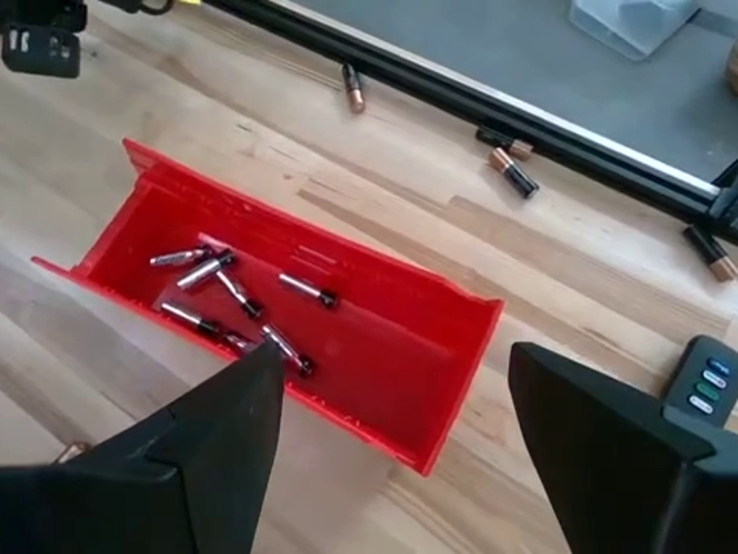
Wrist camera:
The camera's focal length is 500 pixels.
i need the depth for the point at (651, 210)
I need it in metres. ~0.407 metres
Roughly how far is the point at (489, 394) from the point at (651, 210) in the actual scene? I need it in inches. ~8.0 inches
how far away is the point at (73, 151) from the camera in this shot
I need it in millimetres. ~467 millimetres
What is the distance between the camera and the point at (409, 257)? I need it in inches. ~16.0 inches
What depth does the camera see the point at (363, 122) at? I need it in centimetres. ~45.7 centimetres
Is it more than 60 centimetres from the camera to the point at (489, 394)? no
